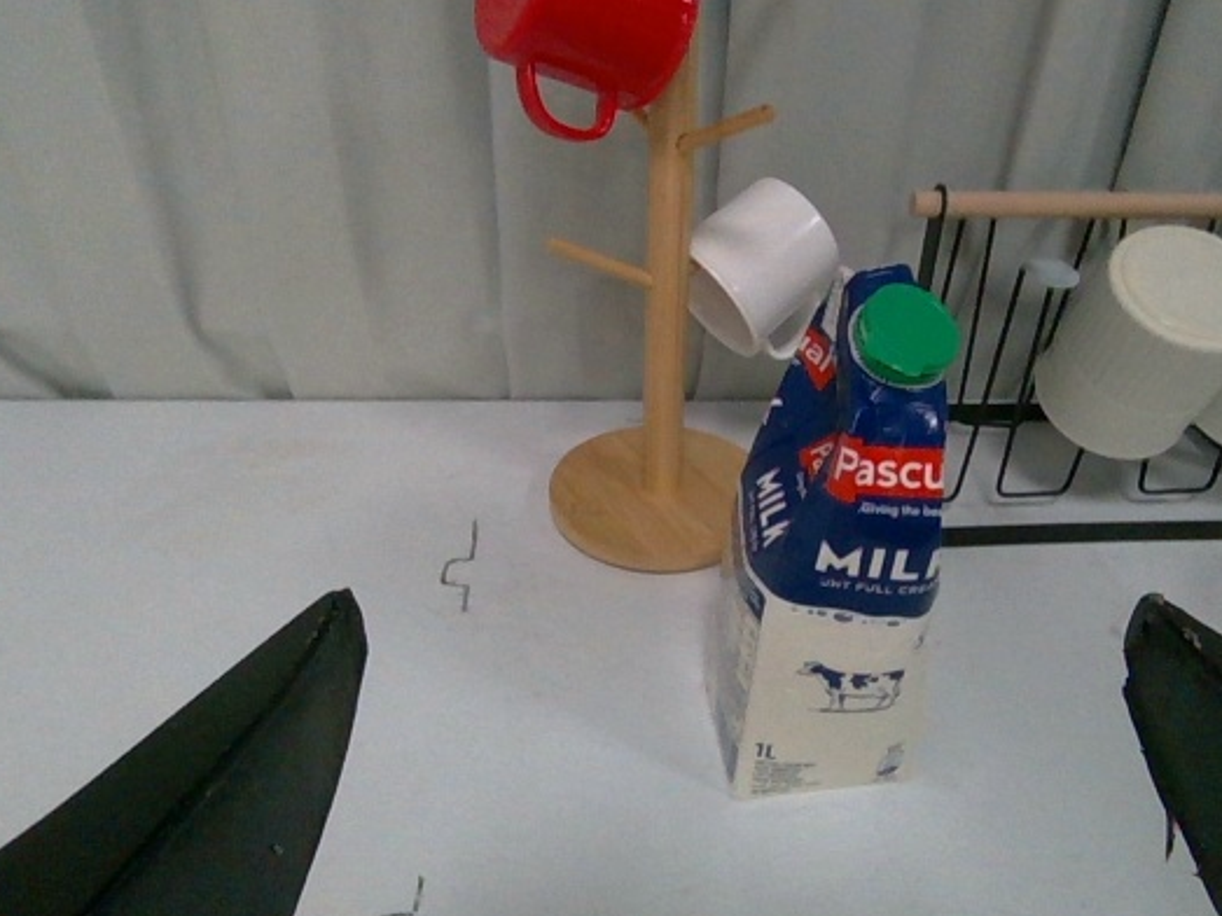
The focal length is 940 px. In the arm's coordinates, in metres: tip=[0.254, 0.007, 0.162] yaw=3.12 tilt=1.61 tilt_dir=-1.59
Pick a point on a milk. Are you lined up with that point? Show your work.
Milk: pixel (842, 545)
Going straight down, the gripper lands: below the image
Offset right in the image ≈ 0.058 m
Offset up in the image ≈ 0.158 m
Image right, in the arm's axes = (cos(yaw), sin(yaw)) = (cos(3.12), sin(3.12)) = (-1.000, 0.022)
Image up, in the arm's axes = (-sin(yaw), cos(yaw)) = (-0.022, -1.000)
Move = offset right × image right + offset up × image up = 0.058 × (-1.000, 0.022) + 0.158 × (-0.022, -1.000) = (-0.061, -0.157) m
New position = tip + move = (0.254, 0.007) + (-0.061, -0.157) = (0.193, -0.150) m
Length of the move = √((-0.061)² + (-0.157)²) = 0.168 m
Lined up (within 0.02 m)? 0.168 ≥ 0.02, so no
